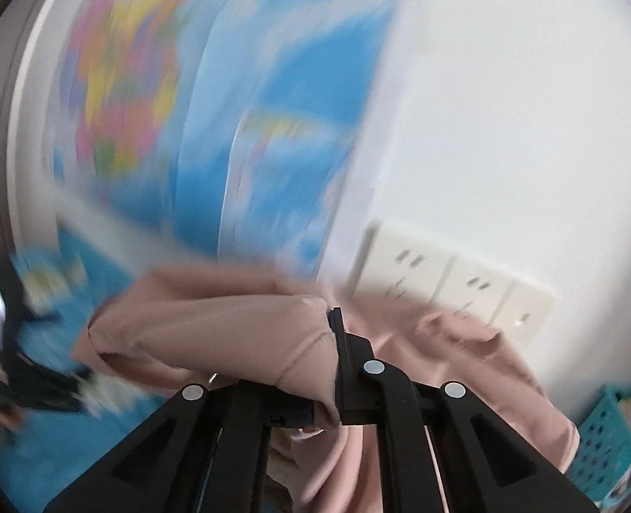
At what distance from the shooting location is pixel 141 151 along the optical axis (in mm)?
296

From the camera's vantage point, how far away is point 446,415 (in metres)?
0.057

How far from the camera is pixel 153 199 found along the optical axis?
12.54 inches

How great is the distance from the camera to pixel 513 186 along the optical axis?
20.0cm

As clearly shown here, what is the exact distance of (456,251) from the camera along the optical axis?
9.43 inches

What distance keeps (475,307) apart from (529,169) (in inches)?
6.31

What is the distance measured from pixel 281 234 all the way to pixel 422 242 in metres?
0.148

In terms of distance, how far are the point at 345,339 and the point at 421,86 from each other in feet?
0.741

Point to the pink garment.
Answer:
[218,330]

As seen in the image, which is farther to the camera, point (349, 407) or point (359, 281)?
point (359, 281)

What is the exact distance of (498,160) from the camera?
0.196 m

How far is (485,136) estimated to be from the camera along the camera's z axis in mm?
190

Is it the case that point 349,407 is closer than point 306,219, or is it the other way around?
point 349,407

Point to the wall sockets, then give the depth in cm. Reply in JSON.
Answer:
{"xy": [453, 283], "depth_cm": 25.0}

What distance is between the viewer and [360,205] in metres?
0.252

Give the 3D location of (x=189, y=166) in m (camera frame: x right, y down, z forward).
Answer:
(-0.154, -0.109, 0.282)

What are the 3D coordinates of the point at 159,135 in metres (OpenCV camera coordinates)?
(-0.209, -0.159, 0.278)

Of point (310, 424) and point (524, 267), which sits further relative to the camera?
point (524, 267)

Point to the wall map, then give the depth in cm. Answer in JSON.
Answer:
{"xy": [201, 116], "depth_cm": 25.5}

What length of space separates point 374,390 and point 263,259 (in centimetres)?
24.4
